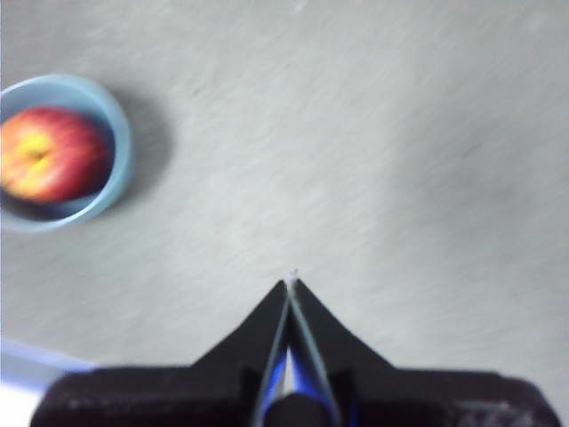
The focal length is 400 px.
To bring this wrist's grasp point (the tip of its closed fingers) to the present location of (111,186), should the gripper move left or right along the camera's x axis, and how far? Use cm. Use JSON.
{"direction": "left", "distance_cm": 13.3}

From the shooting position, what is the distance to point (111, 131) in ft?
1.09

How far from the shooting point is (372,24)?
1.266 feet

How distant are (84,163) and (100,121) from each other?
0.05 meters

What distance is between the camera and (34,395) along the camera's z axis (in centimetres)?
31.7

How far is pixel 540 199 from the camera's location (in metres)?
0.35

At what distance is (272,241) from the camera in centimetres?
34.4

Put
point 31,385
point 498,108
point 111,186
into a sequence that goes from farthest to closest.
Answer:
point 498,108 > point 31,385 > point 111,186

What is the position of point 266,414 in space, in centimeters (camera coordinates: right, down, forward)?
(-0.5, 3.6, 7.2)

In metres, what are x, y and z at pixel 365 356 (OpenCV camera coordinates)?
(0.016, 0.030, 0.084)

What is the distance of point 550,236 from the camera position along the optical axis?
0.35 m

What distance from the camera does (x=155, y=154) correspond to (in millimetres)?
359

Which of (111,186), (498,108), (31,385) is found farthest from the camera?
(498,108)

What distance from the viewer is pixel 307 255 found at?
342mm

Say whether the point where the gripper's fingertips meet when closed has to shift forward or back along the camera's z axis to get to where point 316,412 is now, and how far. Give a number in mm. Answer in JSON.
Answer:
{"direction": "back", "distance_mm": 61}

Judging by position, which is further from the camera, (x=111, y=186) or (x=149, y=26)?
(x=149, y=26)

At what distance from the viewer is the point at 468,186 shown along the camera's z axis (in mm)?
355

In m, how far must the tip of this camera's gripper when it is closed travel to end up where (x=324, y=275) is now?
0.21

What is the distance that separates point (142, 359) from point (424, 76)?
350 mm

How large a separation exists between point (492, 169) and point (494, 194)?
0.075 ft

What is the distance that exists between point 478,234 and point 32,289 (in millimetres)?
380

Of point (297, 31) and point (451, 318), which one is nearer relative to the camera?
point (451, 318)

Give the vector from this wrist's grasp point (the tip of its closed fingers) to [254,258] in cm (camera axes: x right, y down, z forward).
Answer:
(-3.1, 1.4, 20.7)

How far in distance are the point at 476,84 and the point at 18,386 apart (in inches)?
18.53

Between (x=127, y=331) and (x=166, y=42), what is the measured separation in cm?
26.3

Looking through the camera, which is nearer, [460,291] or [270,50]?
[460,291]

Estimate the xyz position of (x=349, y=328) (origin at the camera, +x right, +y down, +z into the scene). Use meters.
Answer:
(0.048, 0.096, 0.330)
